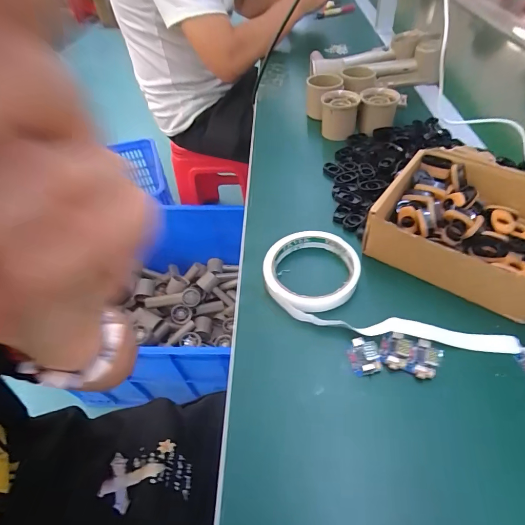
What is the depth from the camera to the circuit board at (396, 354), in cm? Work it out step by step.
Edge pixels: (396, 332), (396, 370)
Physical size parallel to the image plane ~ 3.1 cm
Size in the image = 370 - 332 = 38 px
Focal length ~ 330 px
Distance from the camera = focal length * physical size / size in the image = 330 * 3.1 / 38 = 26.9 cm
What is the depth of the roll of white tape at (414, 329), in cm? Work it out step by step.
Edge pixels: (290, 233), (502, 354)
Physical size parallel to the image plane ~ 22.9 cm
Size in the image = sqrt((502 - 290)**2 + (354 - 233)**2) = 244 px
Distance from the camera = focal length * physical size / size in the image = 330 * 22.9 / 244 = 31.0 cm
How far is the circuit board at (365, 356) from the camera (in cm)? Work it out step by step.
Edge pixels: (361, 337), (361, 376)
Physical size parallel to the image plane ~ 3.2 cm
Size in the image = 376 - 337 = 39 px
Distance from the camera = focal length * physical size / size in the image = 330 * 3.2 / 39 = 27.1 cm
